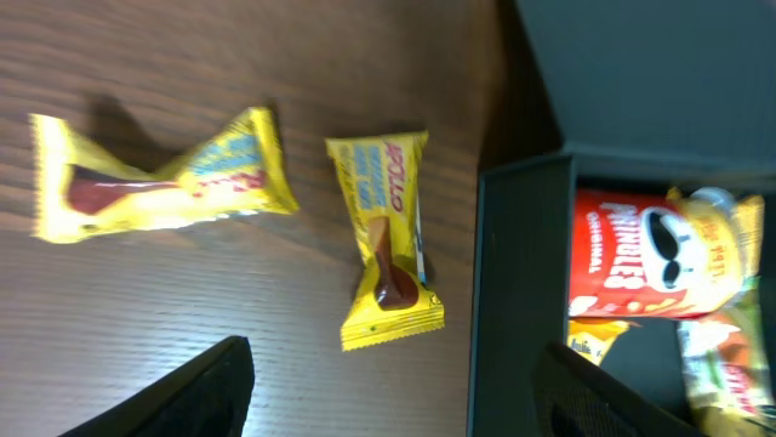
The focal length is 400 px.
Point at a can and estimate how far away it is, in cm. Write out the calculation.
Location: (656, 250)
Edges: (655, 315), (660, 197)
Span in pixels = √((660 - 655)² + (315 - 197)²) = 118 px
True span ≈ 5.7 cm
Depth = focal length × true span / span in pixels = 400 × 5.7 / 118 = 19.3 cm
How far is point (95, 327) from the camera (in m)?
0.193
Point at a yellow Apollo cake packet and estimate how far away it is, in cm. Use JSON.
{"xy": [101, 198], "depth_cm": 16.2}
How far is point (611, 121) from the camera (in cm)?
16.8
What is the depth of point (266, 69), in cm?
21.1
